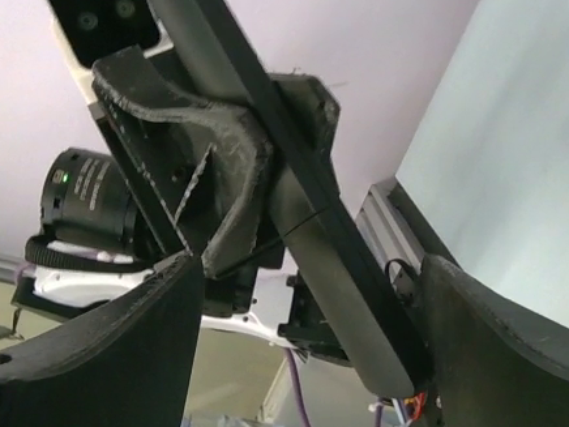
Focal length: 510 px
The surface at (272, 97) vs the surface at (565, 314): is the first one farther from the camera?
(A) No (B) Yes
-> A
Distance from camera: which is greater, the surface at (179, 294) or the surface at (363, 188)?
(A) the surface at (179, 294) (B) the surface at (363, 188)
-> B
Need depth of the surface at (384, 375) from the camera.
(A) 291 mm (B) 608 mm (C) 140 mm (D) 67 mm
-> C
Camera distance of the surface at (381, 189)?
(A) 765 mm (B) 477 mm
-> A
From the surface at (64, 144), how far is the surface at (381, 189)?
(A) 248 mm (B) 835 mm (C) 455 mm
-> C
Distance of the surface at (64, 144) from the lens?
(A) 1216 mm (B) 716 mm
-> B
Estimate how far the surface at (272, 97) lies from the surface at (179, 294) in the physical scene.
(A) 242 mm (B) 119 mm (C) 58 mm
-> C
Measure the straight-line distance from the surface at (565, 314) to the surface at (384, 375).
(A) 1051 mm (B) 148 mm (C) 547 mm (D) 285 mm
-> D
